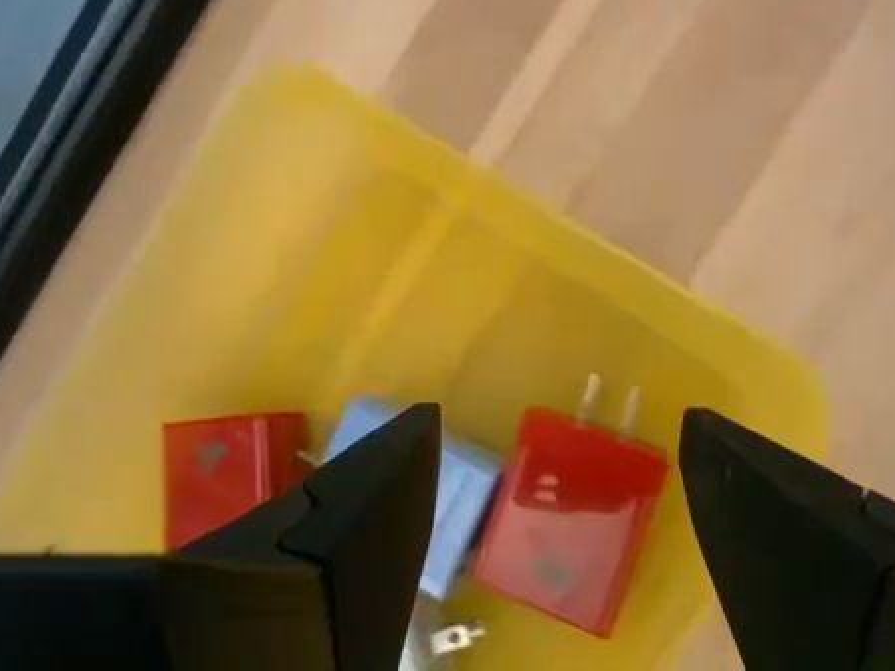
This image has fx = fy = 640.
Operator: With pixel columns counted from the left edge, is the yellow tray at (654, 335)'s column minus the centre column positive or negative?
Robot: positive
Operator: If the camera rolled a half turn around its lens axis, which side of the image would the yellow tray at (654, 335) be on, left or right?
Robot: left
